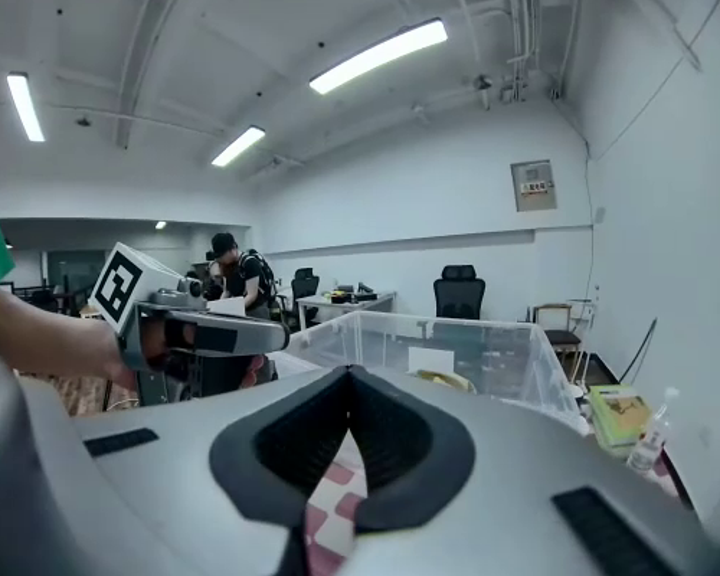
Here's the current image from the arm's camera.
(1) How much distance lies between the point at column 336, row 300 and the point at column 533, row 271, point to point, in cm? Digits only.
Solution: 232.2
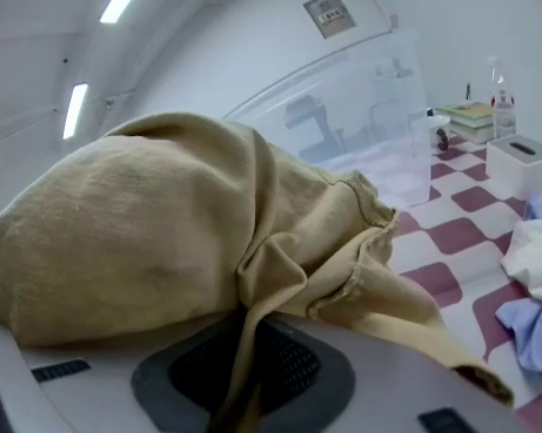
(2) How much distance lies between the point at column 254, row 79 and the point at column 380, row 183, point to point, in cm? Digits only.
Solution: 263.3
